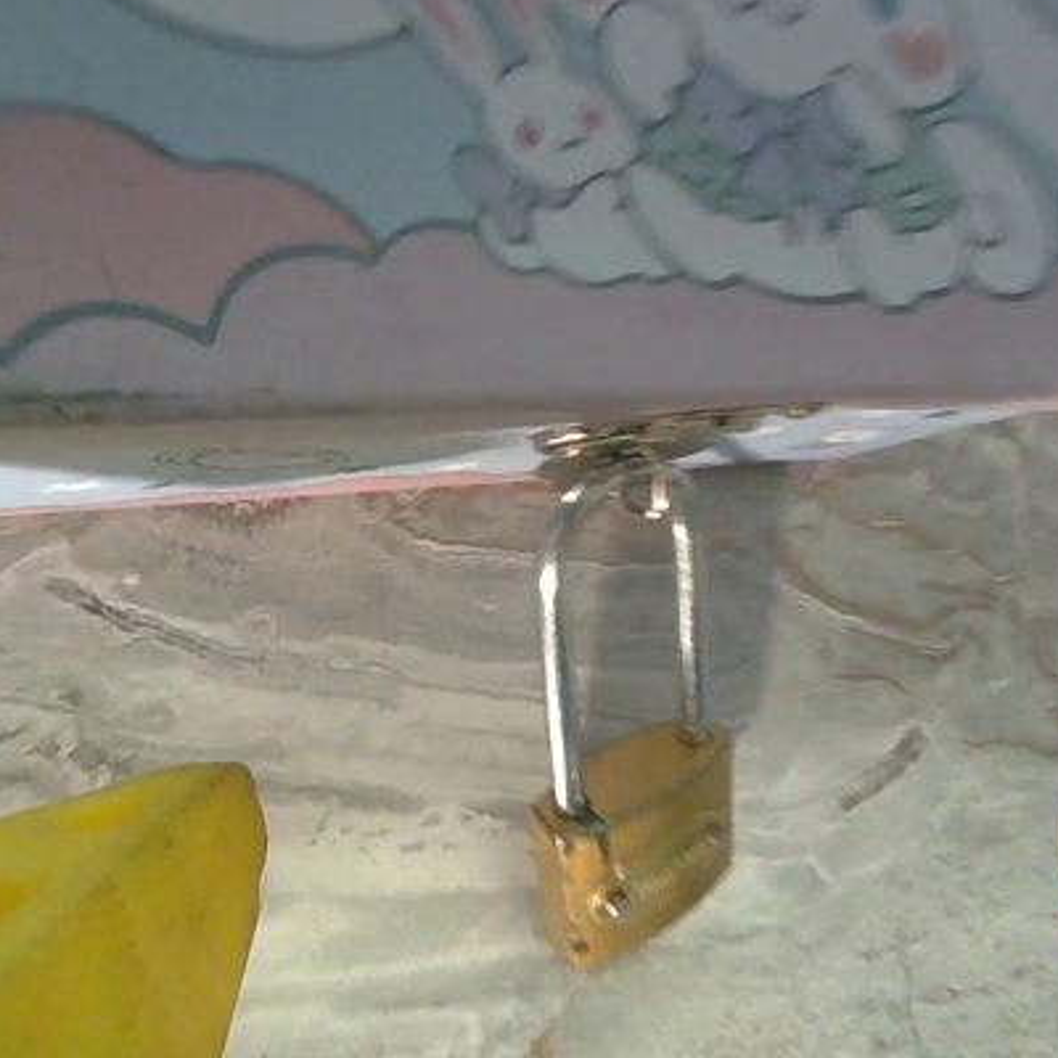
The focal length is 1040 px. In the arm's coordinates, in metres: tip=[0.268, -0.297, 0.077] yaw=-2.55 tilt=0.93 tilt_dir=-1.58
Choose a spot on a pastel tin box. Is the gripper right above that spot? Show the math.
Pastel tin box: pixel (255, 138)
Where the gripper would land: (374, 770)
Error right in the image ≈ -0.043 m
Error up in the image ≈ 0.047 m
Image right, in the arm's axes = (cos(yaw), sin(yaw)) = (cos(-2.55), sin(-2.55)) = (-0.830, -0.558)
Image up, in the arm's axes = (-sin(yaw), cos(yaw)) = (0.558, -0.830)
Move = error right × image right + error up × image up = -0.043 × (-0.830, -0.558) + 0.047 × (0.558, -0.830) = (0.062, -0.015) m
New position = tip + move = (0.268, -0.297) + (0.062, -0.015) = (0.330, -0.312) m
Length of the move = √(0.062² + (-0.015)²) = 0.064 m
Lined up (within 0.02 m)? 0.064 ≥ 0.02, so no
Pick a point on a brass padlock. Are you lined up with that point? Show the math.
Brass padlock: pixel (633, 818)
Where the gripper would land: (374, 770)
Error right in the image ≈ 0.025 m
Error up in the image ≈ -0.005 m
Image right, in the arm's axes = (cos(yaw), sin(yaw)) = (cos(-2.55), sin(-2.55)) = (-0.830, -0.558)
Image up, in the arm's axes = (-sin(yaw), cos(yaw)) = (0.558, -0.830)
Move = error right × image right + error up × image up = 0.025 × (-0.830, -0.558) + (-0.005) × (0.558, -0.830) = (-0.024, -0.010) m
New position = tip + move = (0.268, -0.297) + (-0.024, -0.010) = (0.244, -0.307) m
Length of the move = √((-0.024)² + (-0.010)²) = 0.026 m
Lined up (within 0.02 m)? 0.026 ≥ 0.02, so no
